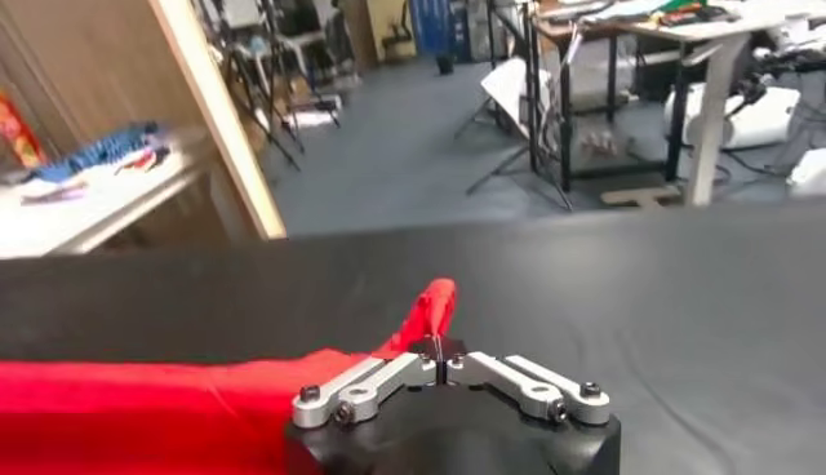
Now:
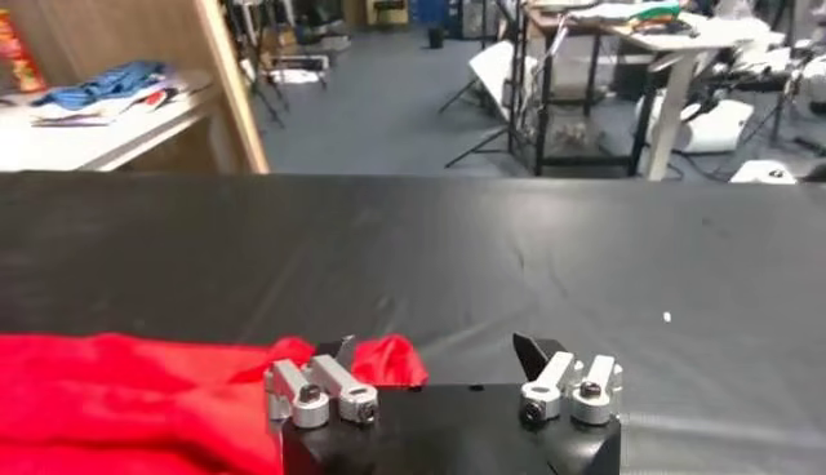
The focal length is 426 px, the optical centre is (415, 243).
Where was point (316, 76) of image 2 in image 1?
[330, 117]
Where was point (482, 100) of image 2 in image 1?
[497, 119]
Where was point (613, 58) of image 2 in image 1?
[632, 60]
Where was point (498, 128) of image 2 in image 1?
[519, 146]
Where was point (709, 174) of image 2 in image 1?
[759, 169]
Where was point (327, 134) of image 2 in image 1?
[343, 173]
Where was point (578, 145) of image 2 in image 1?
[607, 154]
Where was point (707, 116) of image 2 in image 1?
[753, 108]
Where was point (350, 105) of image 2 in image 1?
[365, 140]
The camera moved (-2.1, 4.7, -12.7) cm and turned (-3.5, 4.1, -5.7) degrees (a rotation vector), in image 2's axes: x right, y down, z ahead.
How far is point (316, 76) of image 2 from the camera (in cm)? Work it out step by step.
Same point in image 1: (330, 117)
Lens distortion: small
Corrected for the turn = (330, 117) rotated by (3.5, -4.1, 5.7) degrees = (311, 76)
Disparity in x = 311 - 316 = -5 px, too small to triangulate
Estimated depth ≈ 429.8 cm
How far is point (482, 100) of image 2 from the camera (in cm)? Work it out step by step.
Same point in image 1: (497, 119)
Lens distortion: small
Corrected for the turn = (497, 119) rotated by (3.5, -4.1, 5.7) degrees = (480, 99)
Disparity in x = 480 - 482 = -2 px, too small to triangulate
Estimated depth ≈ 333.4 cm
